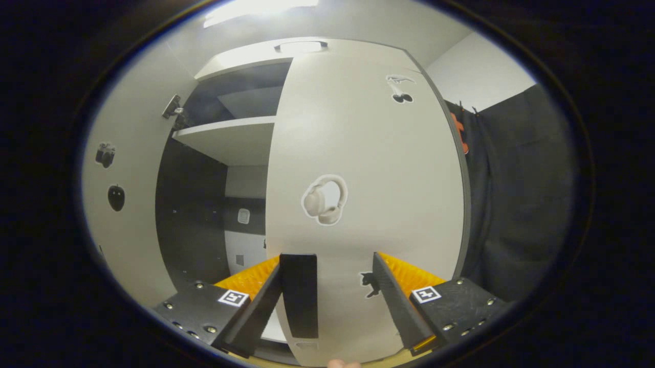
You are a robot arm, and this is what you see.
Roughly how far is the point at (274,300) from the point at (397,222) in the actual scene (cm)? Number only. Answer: 14.8
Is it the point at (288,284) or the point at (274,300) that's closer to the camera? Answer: point at (274,300)
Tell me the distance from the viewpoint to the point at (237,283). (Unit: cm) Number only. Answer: 8.4
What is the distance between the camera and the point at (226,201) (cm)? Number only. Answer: 43.8
